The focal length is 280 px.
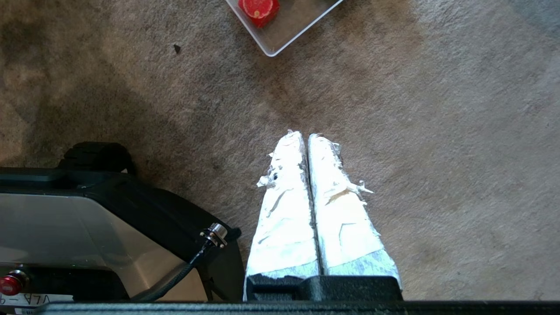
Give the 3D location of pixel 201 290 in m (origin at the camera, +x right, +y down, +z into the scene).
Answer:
(-0.105, 0.173, 0.371)

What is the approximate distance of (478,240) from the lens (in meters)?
0.61

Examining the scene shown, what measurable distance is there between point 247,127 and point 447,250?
0.51 metres

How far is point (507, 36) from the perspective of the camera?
0.48m

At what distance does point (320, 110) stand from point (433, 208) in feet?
1.05

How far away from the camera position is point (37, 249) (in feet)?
1.10

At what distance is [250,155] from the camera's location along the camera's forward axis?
553mm

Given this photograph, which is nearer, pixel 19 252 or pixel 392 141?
pixel 19 252

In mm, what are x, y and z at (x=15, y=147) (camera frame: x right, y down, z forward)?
(-534, -25, 562)

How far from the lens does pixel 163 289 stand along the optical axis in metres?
0.34

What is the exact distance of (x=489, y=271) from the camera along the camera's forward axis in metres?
0.64

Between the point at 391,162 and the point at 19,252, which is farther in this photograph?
the point at 391,162

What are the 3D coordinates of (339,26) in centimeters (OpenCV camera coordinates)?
(10.1, -22.8, 47.8)

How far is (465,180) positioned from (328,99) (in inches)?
12.86

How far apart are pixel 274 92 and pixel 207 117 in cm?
13.6

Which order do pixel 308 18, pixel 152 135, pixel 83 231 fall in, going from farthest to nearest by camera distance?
pixel 152 135
pixel 308 18
pixel 83 231

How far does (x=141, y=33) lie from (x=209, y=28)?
0.12 m

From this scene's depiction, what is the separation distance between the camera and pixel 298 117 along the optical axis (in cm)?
52.7

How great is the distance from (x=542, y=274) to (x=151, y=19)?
3.204ft

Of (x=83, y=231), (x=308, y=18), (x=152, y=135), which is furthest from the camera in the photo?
(x=152, y=135)

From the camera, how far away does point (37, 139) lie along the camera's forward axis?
0.56m

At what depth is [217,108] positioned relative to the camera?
1.729 feet

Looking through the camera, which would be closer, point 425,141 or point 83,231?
point 83,231
